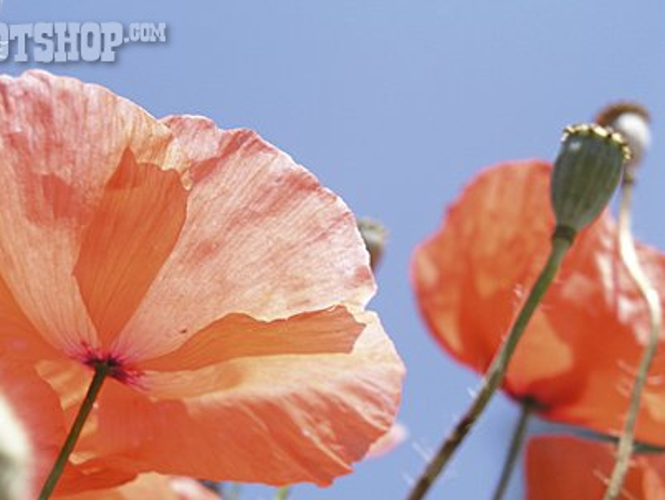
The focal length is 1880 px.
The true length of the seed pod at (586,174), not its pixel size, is twenty millimetres.
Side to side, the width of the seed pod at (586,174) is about twelve millimetres.
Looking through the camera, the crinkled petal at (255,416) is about three hundred twenty-seven millimetres away.
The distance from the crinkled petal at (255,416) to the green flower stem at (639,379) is sixty-nine millimetres.
